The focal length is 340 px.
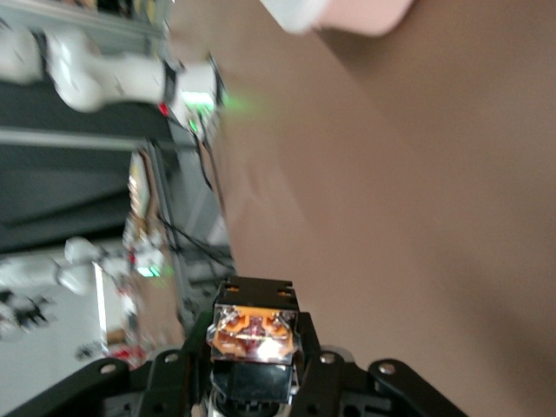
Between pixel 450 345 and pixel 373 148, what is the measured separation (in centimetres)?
27.0

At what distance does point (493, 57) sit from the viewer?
0.342 meters

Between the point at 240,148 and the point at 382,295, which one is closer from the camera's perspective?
the point at 382,295

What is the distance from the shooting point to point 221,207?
3.181ft

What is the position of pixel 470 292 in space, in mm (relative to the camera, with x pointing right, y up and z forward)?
(209, -91, 367)

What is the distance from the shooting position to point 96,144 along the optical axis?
186.4 centimetres

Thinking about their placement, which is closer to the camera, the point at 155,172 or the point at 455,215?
the point at 455,215

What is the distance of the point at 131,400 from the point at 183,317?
4.668 ft

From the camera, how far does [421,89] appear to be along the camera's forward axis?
16.19 inches

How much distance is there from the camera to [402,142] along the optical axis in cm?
43.8

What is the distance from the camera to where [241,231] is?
0.859m

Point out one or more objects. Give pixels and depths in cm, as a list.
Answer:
- orange switch (253, 334): 12.8 cm

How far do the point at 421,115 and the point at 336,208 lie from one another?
19.6 centimetres

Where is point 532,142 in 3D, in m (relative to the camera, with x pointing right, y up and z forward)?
(0.238, 0.064, 0.314)

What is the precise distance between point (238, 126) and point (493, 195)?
643 mm

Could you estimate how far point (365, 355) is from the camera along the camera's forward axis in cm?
50.3

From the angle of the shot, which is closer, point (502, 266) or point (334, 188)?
point (502, 266)

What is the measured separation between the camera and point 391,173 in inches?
17.87
